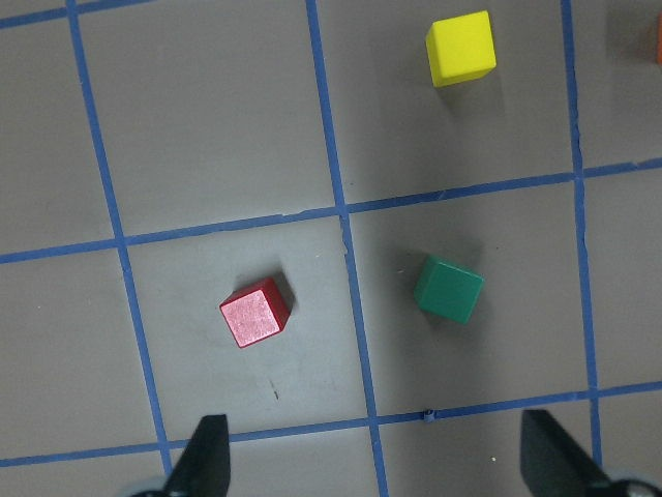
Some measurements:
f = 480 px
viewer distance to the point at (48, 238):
51.5 cm
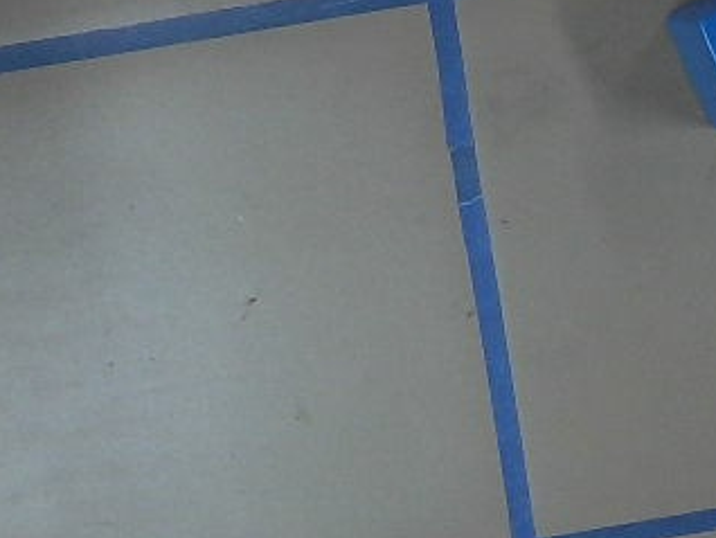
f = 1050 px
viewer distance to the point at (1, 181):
42.1 cm
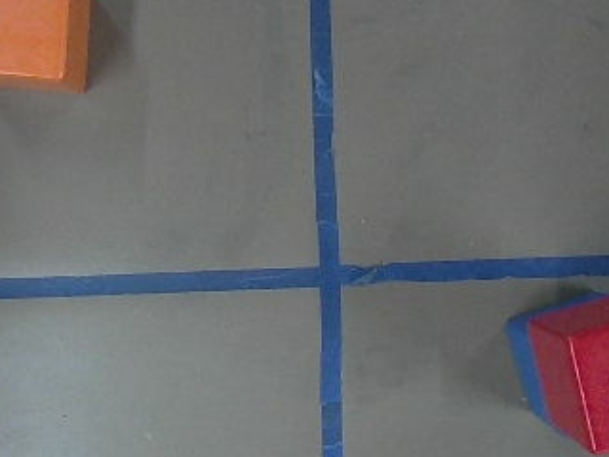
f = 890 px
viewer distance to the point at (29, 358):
42.1 cm
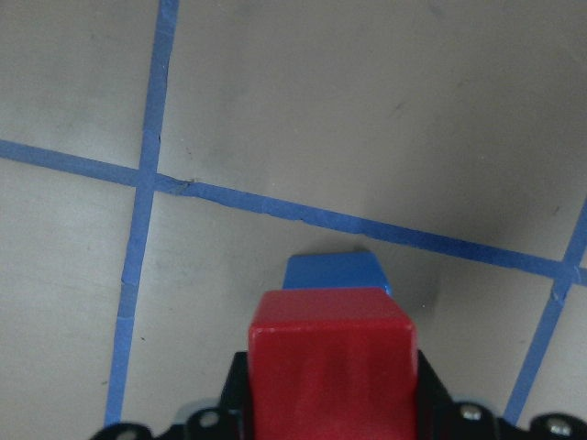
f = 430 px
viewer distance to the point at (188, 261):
24.2 cm
